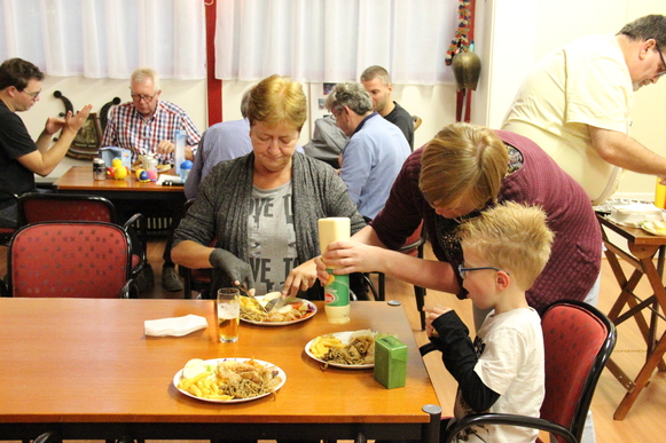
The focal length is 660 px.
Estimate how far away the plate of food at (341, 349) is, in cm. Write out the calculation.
Endpoints: (304, 350), (374, 350)
Real span ~ 17.7 cm
Span in the image = 374 - 304 = 70 px
Distance = focal length * real span / span in the image = 660 * 17.7 / 70 = 166.9 cm
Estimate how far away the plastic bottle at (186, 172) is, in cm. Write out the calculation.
Endpoints: (190, 160), (182, 182)
Real span ~ 15.4 cm
Span in the image = sqrt((190 - 182)**2 + (182 - 160)**2) = 23 px
Distance = focal length * real span / span in the image = 660 * 15.4 / 23 = 441.9 cm
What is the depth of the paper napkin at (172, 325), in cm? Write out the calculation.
Endpoints: (144, 331), (207, 322)
Real span ~ 17.3 cm
Span in the image = sqrt((207 - 144)**2 + (331 - 322)**2) = 64 px
Distance = focal length * real span / span in the image = 660 * 17.3 / 64 = 178.4 cm
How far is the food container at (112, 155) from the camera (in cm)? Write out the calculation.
Endpoints: (98, 155), (131, 157)
Real span ~ 22.5 cm
Span in the image = sqrt((131 - 98)**2 + (157 - 155)**2) = 33 px
Distance = focal length * real span / span in the image = 660 * 22.5 / 33 = 450.0 cm
